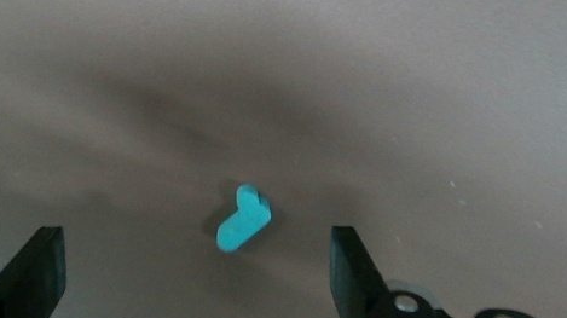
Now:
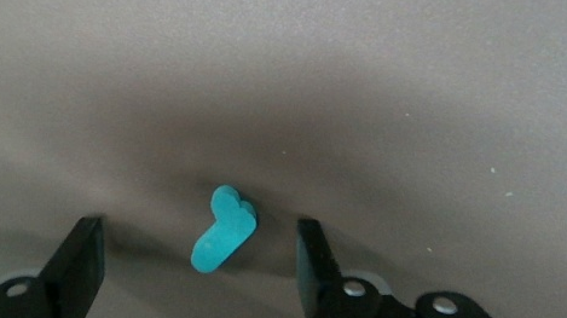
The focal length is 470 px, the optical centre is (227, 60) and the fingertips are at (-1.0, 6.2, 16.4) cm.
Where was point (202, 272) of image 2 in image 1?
[224, 251]
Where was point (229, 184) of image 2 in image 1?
[249, 182]
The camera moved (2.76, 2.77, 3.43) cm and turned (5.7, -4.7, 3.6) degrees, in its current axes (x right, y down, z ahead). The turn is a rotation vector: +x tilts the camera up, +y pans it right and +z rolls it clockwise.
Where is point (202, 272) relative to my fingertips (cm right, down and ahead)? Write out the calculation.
Same point in image 1: (224, 251)
Lens distortion: small
With the camera's turn undone = (224, 251) rotated by (-5.7, 4.7, -3.6) degrees = (278, 307)
Shift in x = 278 − 202 = 76 px
Pixels from centre = 278 − 227 = 51 px
Depth = (focal length × move right − pixels from centre × move ahead) / shift = (470 × 2.76 − 51 × 3.43) / 76 = (1297.2 − 174.93) / 76 = 1122.27 / 76 = 14.8 cm
Right of the camera = (x − centre x) × depth / focal length = (202 − 227) × 14.8 / 470 = -0.8 cm
Down from the camera = (y − centre y) × depth / focal length = (272 − 60) × 14.8 / 470 = 6.7 cm
Offset = (right, down, depth) − fingertips = (-0.8, 6.7, 14.8) − (-1.0, 6.2, 16.4) = (0.2, 0.5, -1.6) cm
Between the fingers? yes
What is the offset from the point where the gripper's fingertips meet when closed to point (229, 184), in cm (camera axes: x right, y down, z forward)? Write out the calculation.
Same point in image 1: (249, 182)
Lens distortion: small
With the camera's turn undone = (249, 182) rotated by (-5.7, 4.7, -3.6) degrees = (299, 232)
Shift in x = 299 − 229 = 70 px
Pixels from centre = 299 − 227 = 72 px
Depth = (focal length × move right − pixels from centre × move ahead) / shift = (470 × 2.76 − 72 × 3.43) / 70 = (1297.2 − 246.96) / 70 = 1050.24 / 70 = 15.0 cm
Right of the camera = (x − centre x) × depth / focal length = (229 − 227) × 15.0 / 470 = 0.1 cm
Down from the camera = (y − centre y) × depth / focal length = (184 − 60) × 15.0 / 470 = 4.0 cm
Offset = (right, down, depth) − fingertips = (0.1, 4.0, 15.0) − (-1.0, 6.2, 16.4) = (1.1, -2.2, -1.4) cm
Between the fingers? no
